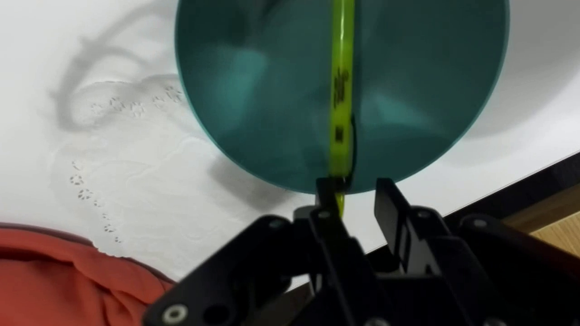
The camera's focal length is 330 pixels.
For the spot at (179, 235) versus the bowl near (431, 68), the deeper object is the spot at (179, 235).
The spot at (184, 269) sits 37 cm from the camera.
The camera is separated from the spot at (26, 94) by 25 cm.
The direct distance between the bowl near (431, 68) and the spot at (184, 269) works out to 32 cm.
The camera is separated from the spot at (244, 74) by 23 cm.
